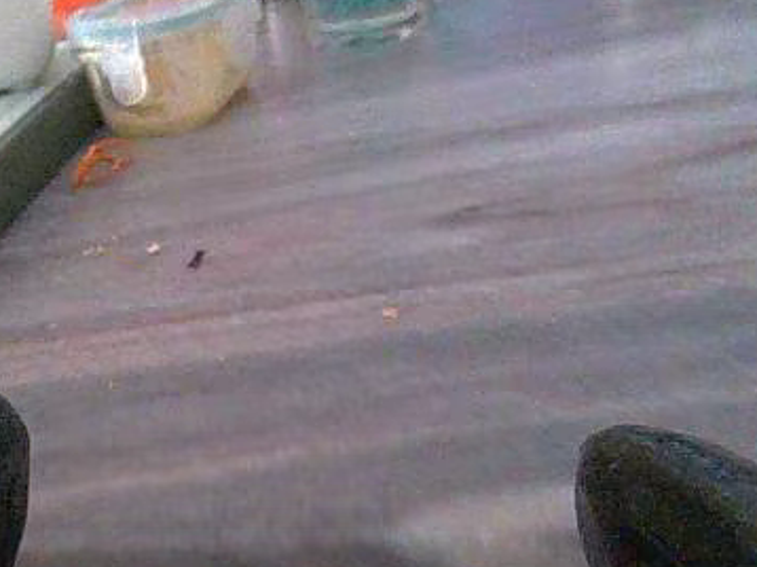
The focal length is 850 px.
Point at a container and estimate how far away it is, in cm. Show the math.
Pixel: (170, 47)
Edge pixels: (91, 83), (256, 23)
Apparent span = √((256 − 91)² + (83 − 23)²) = 176 px
Physical span ≈ 7.2 cm
Distance = focal length × physical span ÷ apparent span = 850 × 7.2 ÷ 176 = 34.8 cm
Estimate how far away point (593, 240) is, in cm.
20.8
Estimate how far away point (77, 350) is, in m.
0.210
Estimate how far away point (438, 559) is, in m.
0.139
